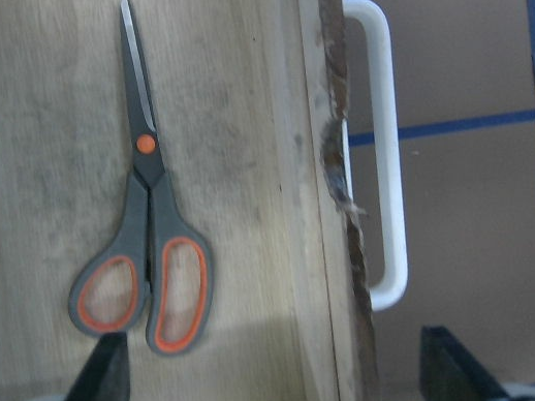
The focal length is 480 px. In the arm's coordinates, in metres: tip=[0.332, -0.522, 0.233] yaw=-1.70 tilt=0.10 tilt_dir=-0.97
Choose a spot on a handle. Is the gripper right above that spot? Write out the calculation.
Handle: at (385, 294)
Where the gripper would land: (242, 256)
Offset right in the picture ≈ 0.075 m
Offset up in the picture ≈ -0.017 m
Picture right, in the arm's axes = (cos(yaw), sin(yaw)) = (cos(-1.70), sin(-1.70)) = (-0.129, -0.992)
Picture up, in the arm's axes = (-sin(yaw), cos(yaw)) = (0.992, -0.129)
Move = offset right × picture right + offset up × picture up = 0.075 × (-0.129, -0.992) + (-0.017) × (0.992, -0.129) = (-0.027, -0.072) m
Goal = tip + move = (0.332, -0.522) + (-0.027, -0.072) = (0.305, -0.594) m
Length of the move = √((-0.027)² + (-0.072)²) = 0.077 m
Lined up (within 0.02 m)? 0.077 ≥ 0.02, so no
